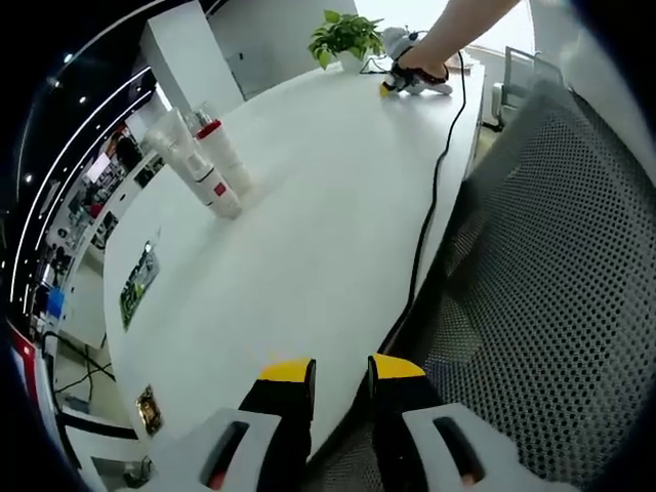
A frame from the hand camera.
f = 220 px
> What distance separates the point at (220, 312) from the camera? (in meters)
Approximately 0.207 meters.
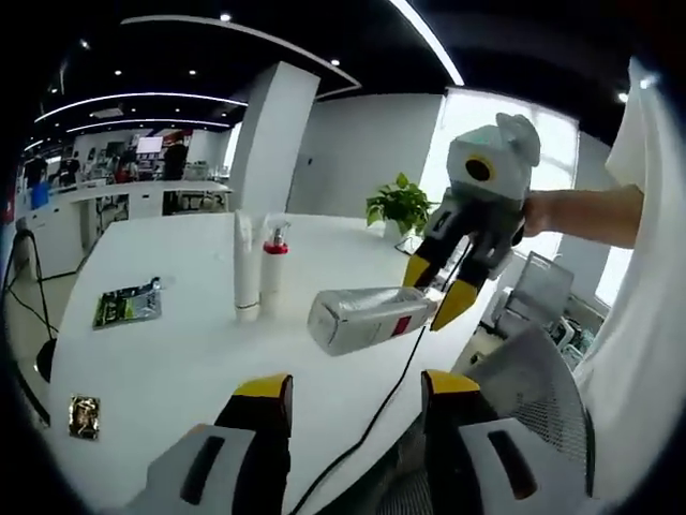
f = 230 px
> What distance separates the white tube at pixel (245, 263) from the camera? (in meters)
Approximately 0.301 meters.
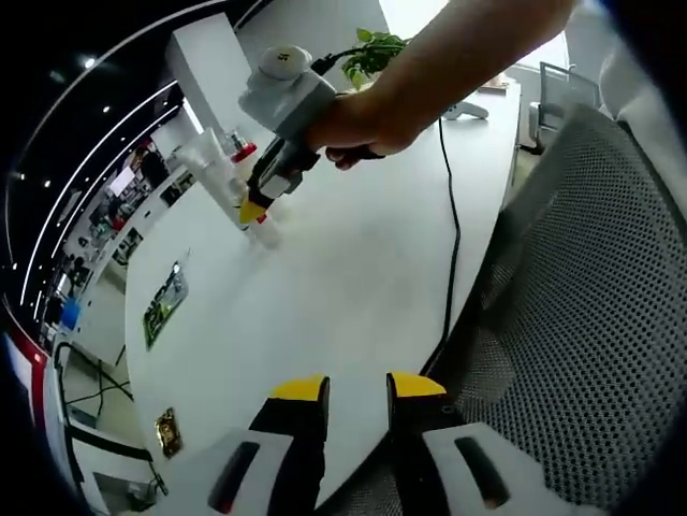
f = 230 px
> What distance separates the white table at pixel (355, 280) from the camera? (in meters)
Approximately 0.232 meters.
